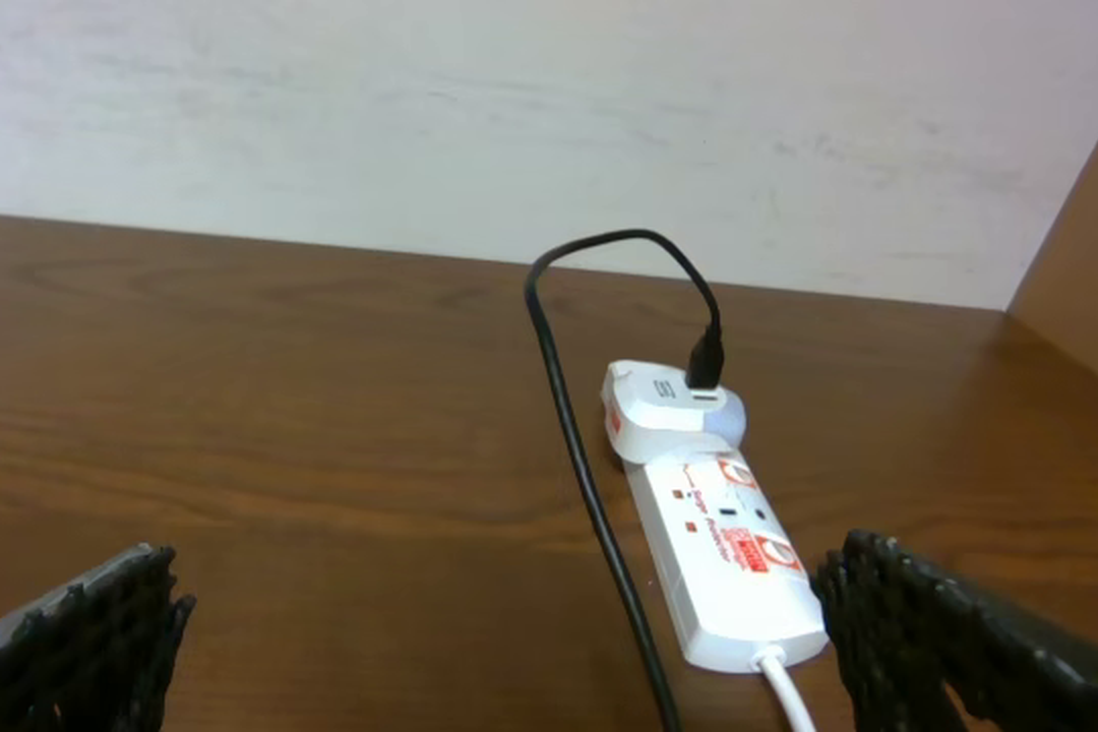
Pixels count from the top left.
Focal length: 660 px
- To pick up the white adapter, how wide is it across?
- 6.0 cm
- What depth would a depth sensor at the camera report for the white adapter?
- 26.9 cm
